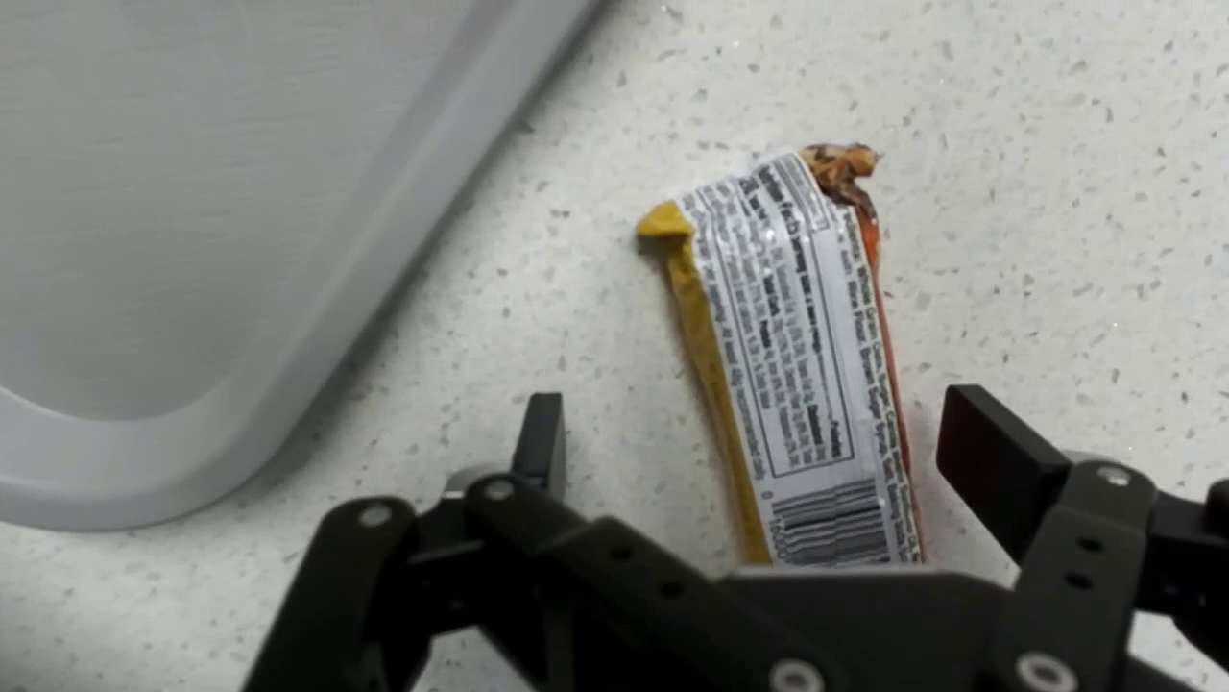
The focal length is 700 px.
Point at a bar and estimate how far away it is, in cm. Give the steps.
Position in the image: (797, 357)
Edge pixels: (708, 406), (888, 345)
Apparent size = √((888 - 708)² + (406 - 345)²) = 190 px
Physical size ≈ 4.0 cm
Depth = focal length · physical size / apparent size = 700 · 4.0 / 190 = 14.7 cm
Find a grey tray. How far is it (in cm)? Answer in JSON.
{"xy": [193, 193], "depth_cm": 14.9}
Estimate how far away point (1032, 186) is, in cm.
16.2
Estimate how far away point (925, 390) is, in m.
0.176
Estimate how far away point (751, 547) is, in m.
0.167
